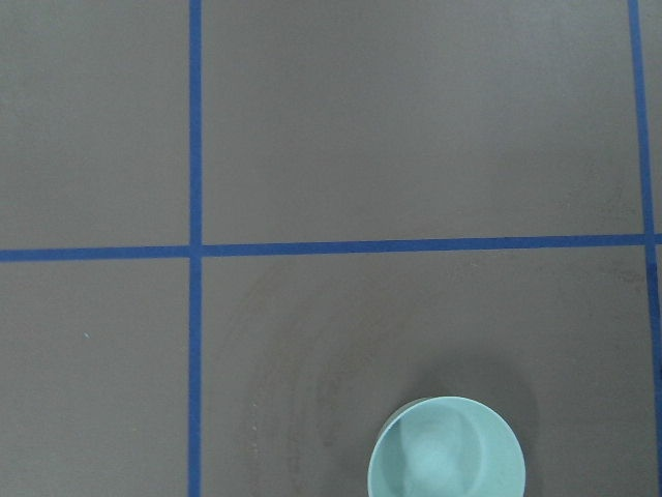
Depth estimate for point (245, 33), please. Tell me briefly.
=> The range from the camera to point (245, 33) is 17 inches.
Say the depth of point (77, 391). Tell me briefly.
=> From the viewpoint of this photo, point (77, 391) is 15 inches away.
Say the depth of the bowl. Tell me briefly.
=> The z-distance from the camera to the bowl is 16 inches.
